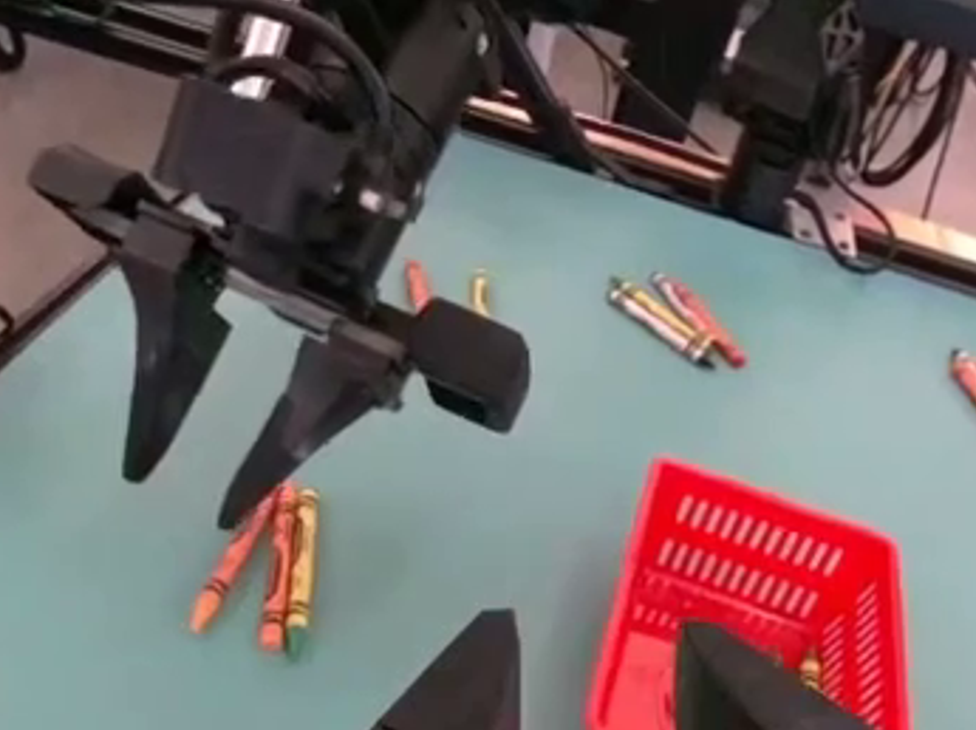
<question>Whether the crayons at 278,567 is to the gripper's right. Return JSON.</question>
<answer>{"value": false}</answer>
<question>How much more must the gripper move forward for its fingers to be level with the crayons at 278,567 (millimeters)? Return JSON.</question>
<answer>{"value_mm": 252}</answer>
